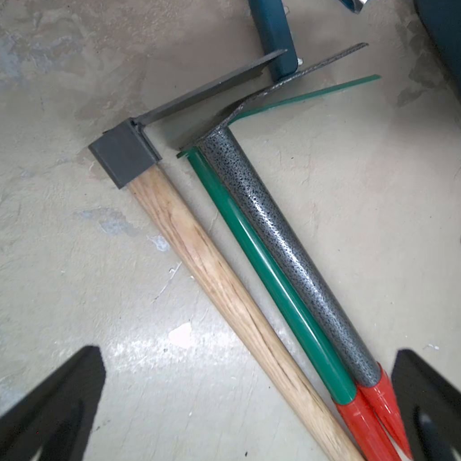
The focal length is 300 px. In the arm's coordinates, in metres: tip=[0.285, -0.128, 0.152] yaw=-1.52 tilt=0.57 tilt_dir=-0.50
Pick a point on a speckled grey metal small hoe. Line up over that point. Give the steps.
Speckled grey metal small hoe: pixel (293, 257)
Spot straight below the gripper: (198, 276)
Offset right in the picture ≈ 0.059 m
Offset up in the picture ≈ 0.012 m
Picture right, in the arm's axes = (cos(yaw), sin(yaw)) = (cos(-1.52), sin(-1.52)) = (0.051, -0.999)
Picture up, in the arm's axes = (-sin(yaw), cos(yaw)) = (0.999, 0.051)
Move = offset right × picture right + offset up × picture up = 0.059 × (0.051, -0.999) + 0.012 × (0.999, 0.051) = (0.015, -0.058) m
Goal = tip + move = (0.285, -0.128) + (0.015, -0.058) = (0.300, -0.186) m
Distance to move = √(0.015² + (-0.058)²) = 0.060 m
Lined up before the move (within 0.02 m)? 0.060 ≥ 0.02, so no
